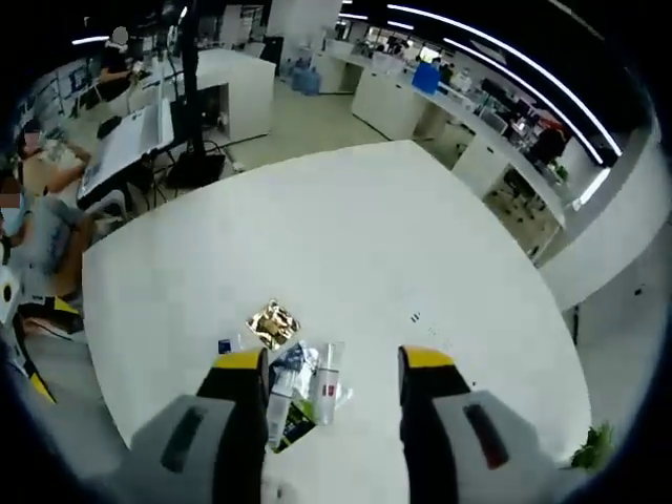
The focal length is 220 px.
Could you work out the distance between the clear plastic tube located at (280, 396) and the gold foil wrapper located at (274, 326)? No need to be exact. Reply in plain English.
The segment joining the clear plastic tube located at (280, 396) and the gold foil wrapper located at (274, 326) has a length of 11 cm.
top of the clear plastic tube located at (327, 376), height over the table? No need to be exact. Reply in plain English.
The top of the clear plastic tube located at (327, 376) is 3 cm above the table.
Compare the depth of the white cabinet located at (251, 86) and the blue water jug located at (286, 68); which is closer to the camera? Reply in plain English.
In the comparison between the white cabinet located at (251, 86) and the blue water jug located at (286, 68), the closer to the camera is the white cabinet.
